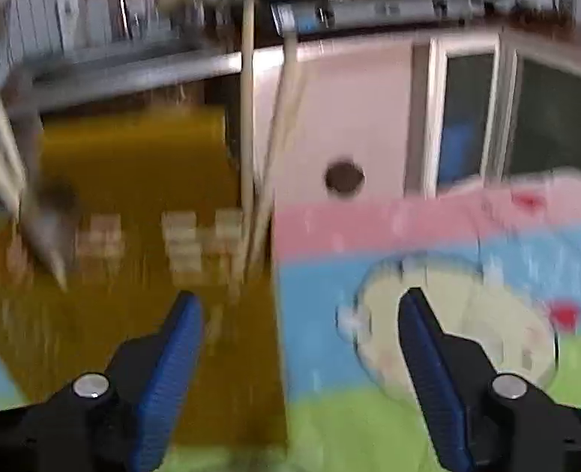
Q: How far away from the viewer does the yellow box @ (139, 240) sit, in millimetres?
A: 249mm.
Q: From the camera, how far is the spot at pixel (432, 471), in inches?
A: 8.6in.
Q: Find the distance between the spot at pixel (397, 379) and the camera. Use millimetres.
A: 273mm.
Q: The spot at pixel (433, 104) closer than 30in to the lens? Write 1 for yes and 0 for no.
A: 0
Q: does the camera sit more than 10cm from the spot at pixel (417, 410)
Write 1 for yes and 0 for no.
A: 1
